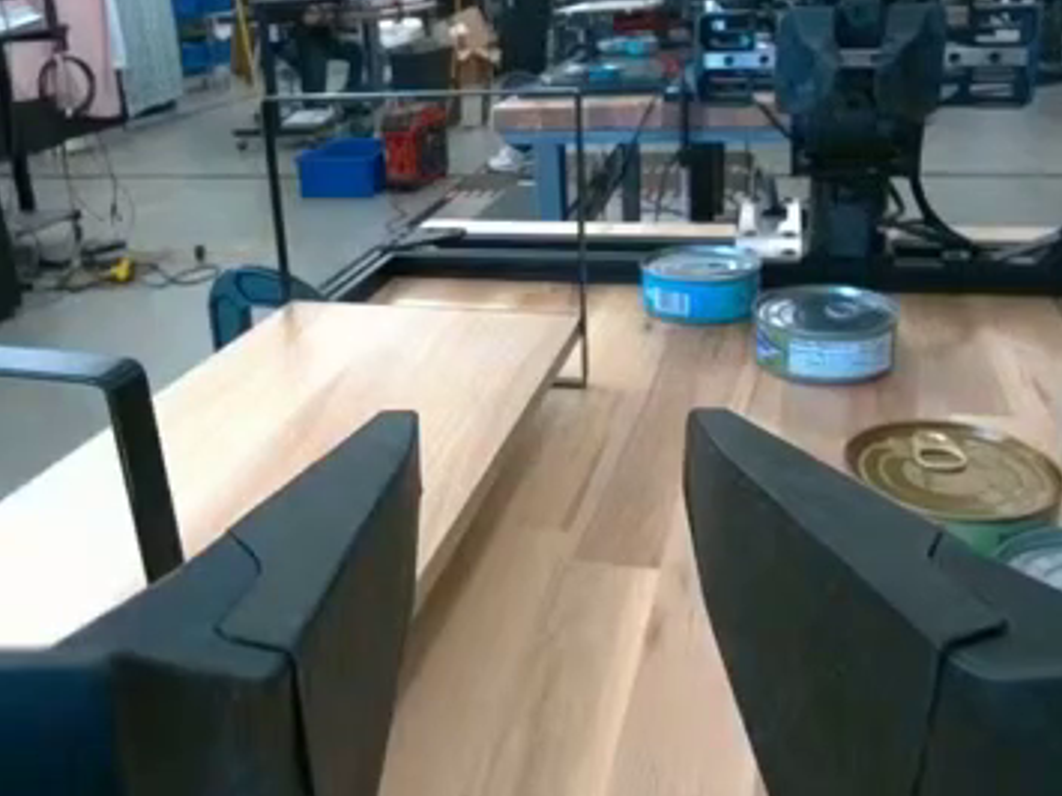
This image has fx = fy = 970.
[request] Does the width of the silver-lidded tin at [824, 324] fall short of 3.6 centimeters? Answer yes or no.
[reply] No.
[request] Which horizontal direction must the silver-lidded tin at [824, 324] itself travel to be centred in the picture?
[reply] Left.
